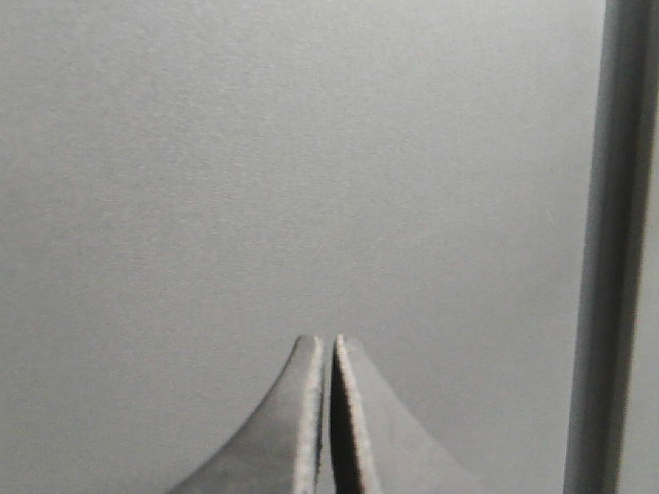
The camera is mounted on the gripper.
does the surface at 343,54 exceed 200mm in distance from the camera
Yes.
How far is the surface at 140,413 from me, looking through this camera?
Roughly 27.4cm from the viewpoint.
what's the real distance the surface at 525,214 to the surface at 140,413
Just about 29.6cm.
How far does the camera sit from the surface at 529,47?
Estimated at 36.1cm.
